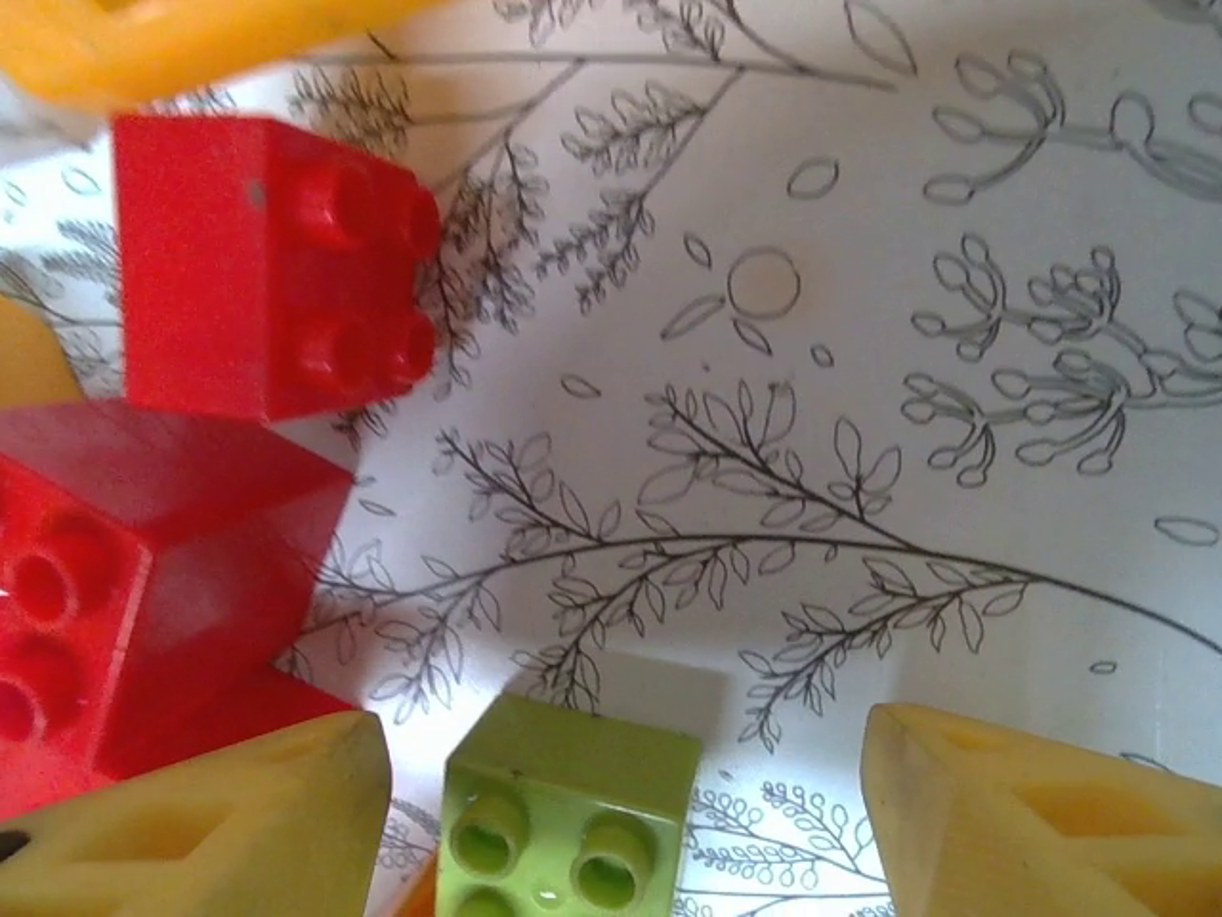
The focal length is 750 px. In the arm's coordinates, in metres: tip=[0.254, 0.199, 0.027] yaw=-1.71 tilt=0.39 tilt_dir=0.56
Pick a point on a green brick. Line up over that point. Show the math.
Green brick: at (568, 812)
Where the gripper would land: (652, 687)
Error right in the image ≈ -0.008 m
Error up in the image ≈ -0.011 m
Image right, in the arm's axes = (cos(yaw), sin(yaw)) = (cos(-1.71), sin(-1.71)) = (-0.139, -0.990)
Image up, in the arm's axes = (-sin(yaw), cos(yaw)) = (0.990, -0.139)
Move = error right * image right + error up * image up = -0.008 * (-0.139, -0.990) + (-0.011) * (0.990, -0.139) = (-0.010, 0.009) m
New position = tip + move = (0.254, 0.199) + (-0.010, 0.009) = (0.244, 0.208) m
Length of the move = sqrt((-0.010)^2 + 0.009^2) = 0.013 m
Lined up before moving (within 0.02 m)? 0.013 < 0.02, so yes
